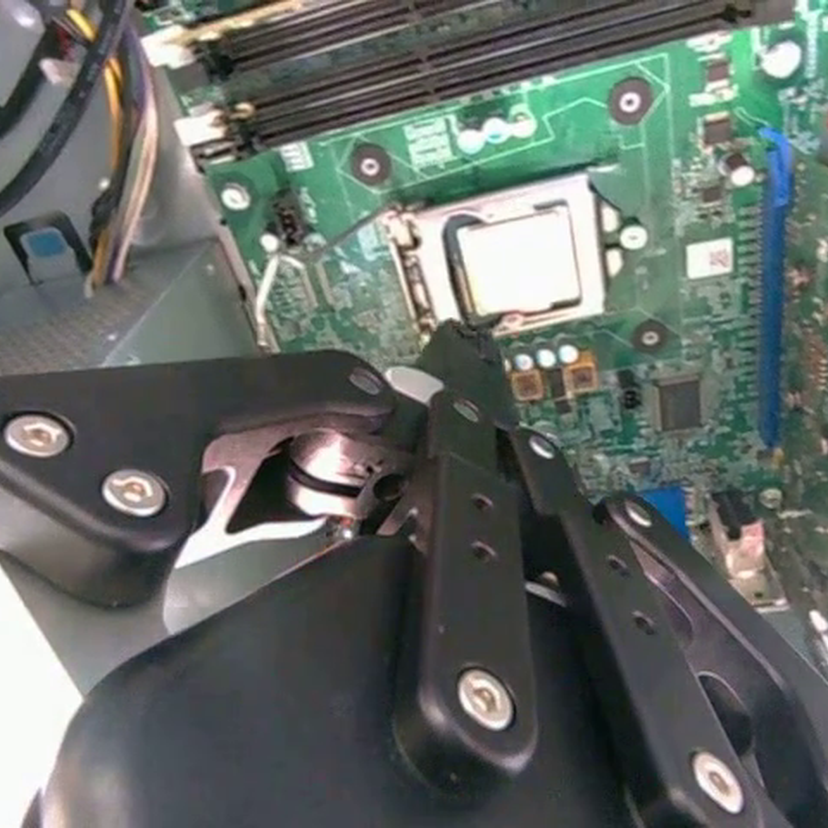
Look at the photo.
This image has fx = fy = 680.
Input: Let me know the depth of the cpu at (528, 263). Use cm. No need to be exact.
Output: Estimated at 21 centimetres.
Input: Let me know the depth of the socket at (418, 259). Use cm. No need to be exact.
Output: Estimated at 21 centimetres.
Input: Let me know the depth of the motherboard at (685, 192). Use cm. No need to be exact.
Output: Estimated at 20 centimetres.
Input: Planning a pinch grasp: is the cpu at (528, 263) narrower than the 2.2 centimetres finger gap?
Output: no
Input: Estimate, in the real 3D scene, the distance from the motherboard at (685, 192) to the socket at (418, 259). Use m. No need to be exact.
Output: Somewhere around 0.08 metres.
